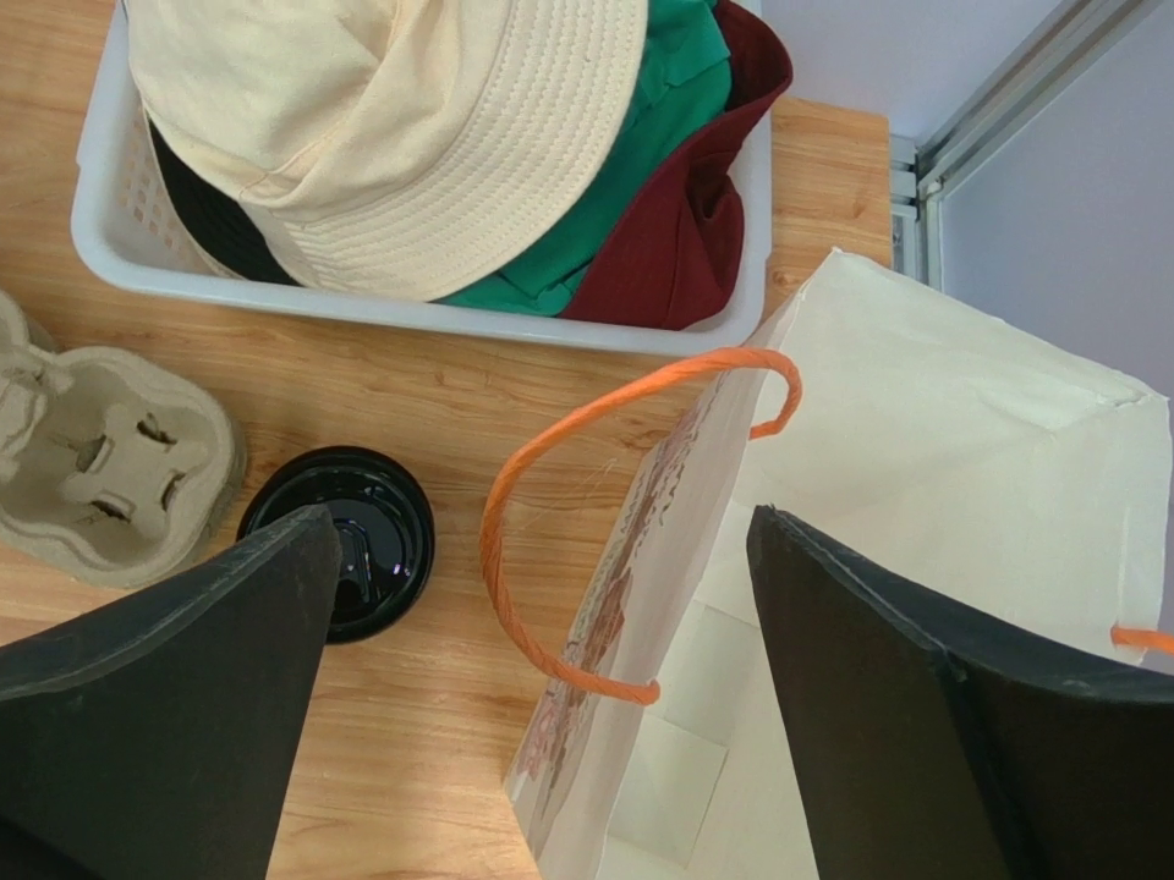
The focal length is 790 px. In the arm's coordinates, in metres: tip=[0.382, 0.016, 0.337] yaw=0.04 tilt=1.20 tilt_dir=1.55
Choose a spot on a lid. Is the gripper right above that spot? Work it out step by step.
Lid: at (346, 478)
Going straight down, the gripper lands at: (461, 638)
Error right in the image ≈ -0.061 m
Error up in the image ≈ 0.071 m
Image right, in the arm's axes = (cos(yaw), sin(yaw)) = (cos(0.04), sin(0.04)) = (0.999, 0.040)
Image up, in the arm's axes = (-sin(yaw), cos(yaw)) = (-0.040, 0.999)
Move = error right · image right + error up · image up = -0.061 · (0.999, 0.040) + 0.071 · (-0.040, 0.999) = (-0.064, 0.068) m
Goal = tip + move = (0.382, 0.016) + (-0.064, 0.068) = (0.318, 0.084) m
Length of the move = √((-0.064)² + 0.068²) = 0.093 m
Lined up (within 0.02 m)? 0.093 ≥ 0.02, so no
